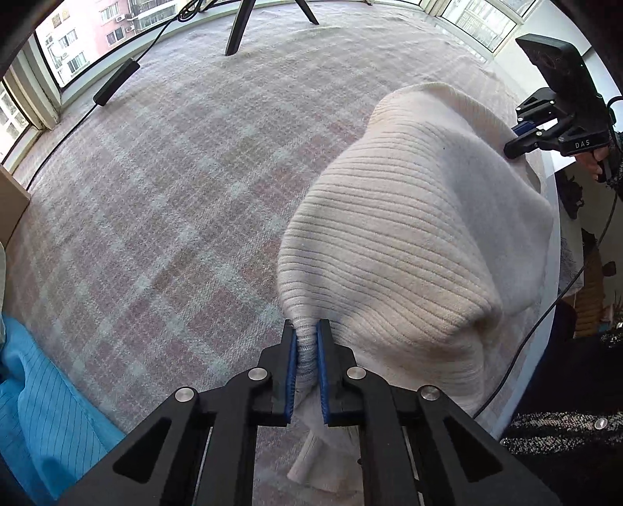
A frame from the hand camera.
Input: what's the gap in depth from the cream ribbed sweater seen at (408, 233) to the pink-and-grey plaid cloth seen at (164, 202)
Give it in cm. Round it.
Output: 6cm
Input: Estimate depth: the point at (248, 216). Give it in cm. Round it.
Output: 17cm
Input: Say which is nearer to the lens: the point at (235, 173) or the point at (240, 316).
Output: The point at (240, 316)
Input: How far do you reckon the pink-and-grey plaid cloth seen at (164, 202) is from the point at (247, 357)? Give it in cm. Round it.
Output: 13cm
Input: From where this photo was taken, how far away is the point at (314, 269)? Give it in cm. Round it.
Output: 12cm
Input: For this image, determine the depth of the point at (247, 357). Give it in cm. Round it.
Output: 15cm
